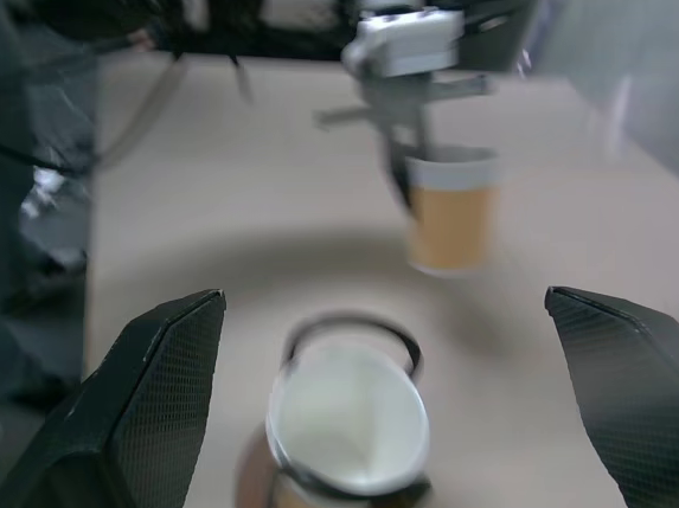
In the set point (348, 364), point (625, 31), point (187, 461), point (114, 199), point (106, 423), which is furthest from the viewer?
point (625, 31)

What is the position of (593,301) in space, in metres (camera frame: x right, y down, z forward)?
(0.047, 0.009, 0.086)

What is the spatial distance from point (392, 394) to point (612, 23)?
1.00 metres

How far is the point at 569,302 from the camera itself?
0.307 ft

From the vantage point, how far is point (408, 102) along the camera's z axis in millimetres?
305

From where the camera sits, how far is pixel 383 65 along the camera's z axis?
28.2cm

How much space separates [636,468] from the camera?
7.2 cm

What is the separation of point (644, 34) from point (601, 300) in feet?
3.41

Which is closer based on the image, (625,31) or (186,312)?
(186,312)

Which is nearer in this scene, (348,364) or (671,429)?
(671,429)

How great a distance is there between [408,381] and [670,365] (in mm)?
180

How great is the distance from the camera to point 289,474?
0.20 m

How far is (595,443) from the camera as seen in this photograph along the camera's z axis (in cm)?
8.3

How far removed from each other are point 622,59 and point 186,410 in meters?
1.09

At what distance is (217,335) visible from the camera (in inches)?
3.88

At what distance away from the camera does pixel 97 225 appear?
42.5 cm

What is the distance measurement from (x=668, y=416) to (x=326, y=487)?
0.540 ft

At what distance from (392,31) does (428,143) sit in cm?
8.3

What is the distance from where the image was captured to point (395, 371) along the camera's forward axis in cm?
24.1

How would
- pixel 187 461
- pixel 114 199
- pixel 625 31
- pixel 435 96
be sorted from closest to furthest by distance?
pixel 187 461
pixel 435 96
pixel 114 199
pixel 625 31

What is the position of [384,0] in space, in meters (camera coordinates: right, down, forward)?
(0.028, -0.155, 0.285)

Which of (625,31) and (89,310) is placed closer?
(89,310)

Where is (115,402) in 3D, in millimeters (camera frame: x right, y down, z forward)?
(-29, 20, 61)
